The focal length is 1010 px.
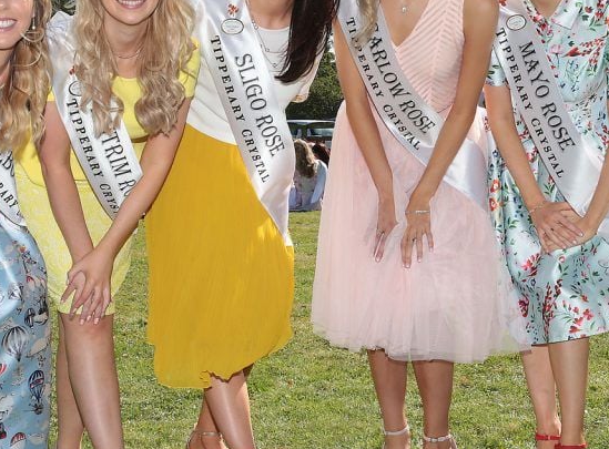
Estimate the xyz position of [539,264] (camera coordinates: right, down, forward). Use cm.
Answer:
(76, 13, 329)

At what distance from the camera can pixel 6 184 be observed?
268 centimetres

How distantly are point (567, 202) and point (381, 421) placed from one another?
1.34 meters

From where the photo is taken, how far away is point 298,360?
509 centimetres

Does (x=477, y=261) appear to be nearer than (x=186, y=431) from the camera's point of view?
Yes

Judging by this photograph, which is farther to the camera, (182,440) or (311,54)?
(182,440)

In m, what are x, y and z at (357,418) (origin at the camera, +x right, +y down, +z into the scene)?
(0.22, 0.79, 4.13)

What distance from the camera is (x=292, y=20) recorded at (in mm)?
3180

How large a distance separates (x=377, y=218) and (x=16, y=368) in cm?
127

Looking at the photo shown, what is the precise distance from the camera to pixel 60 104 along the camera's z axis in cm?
284

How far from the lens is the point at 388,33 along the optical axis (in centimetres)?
325

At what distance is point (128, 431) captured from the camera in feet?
13.2

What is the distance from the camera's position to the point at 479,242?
10.7 ft

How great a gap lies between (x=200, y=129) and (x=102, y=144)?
357mm

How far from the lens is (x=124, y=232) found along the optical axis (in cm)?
293

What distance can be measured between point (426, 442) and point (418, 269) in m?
0.60

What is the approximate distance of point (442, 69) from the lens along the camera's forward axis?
3242mm

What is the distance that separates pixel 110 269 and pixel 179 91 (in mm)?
549

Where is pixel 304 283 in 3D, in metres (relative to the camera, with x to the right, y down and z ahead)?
(0.00, 0.43, 7.45)

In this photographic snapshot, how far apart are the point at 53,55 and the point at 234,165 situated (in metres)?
0.63

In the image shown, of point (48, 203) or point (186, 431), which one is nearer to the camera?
point (48, 203)
